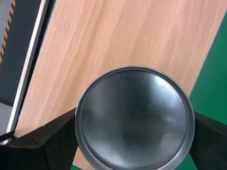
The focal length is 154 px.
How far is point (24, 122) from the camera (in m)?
0.20
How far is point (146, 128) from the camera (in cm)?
8.5
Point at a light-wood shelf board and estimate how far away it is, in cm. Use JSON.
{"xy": [120, 37], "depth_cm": 17.6}
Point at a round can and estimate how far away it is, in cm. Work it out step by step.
Location: (134, 117)
Edges: (76, 118), (194, 118)
Size in the image = 194 - 76 = 118 px
Physical size ≈ 6.5 cm
Distance from the camera = focal length · physical size / size in the image = 154 · 6.5 / 118 = 8.5 cm
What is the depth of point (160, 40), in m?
0.17
